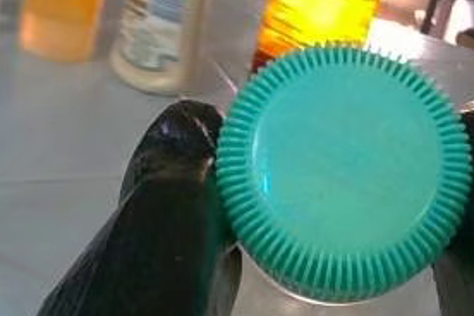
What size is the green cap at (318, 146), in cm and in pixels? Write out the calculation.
Real size ~ 3.0 cm
Opposite edges: (251, 79), (432, 260)
Apparent size = sqrt((432 - 251)**2 + (260 - 79)**2) = 256 px
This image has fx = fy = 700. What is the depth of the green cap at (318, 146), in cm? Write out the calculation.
Distance from the camera = focal length * real size / apparent size = 700 * 3.0 / 256 = 8.2 cm
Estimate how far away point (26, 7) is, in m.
0.471
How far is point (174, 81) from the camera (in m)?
0.462
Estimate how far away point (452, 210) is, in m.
0.081
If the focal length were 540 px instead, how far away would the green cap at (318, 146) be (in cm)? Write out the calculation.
Distance from the camera = focal length * real size / apparent size = 540 * 3.0 / 256 = 6.3 cm
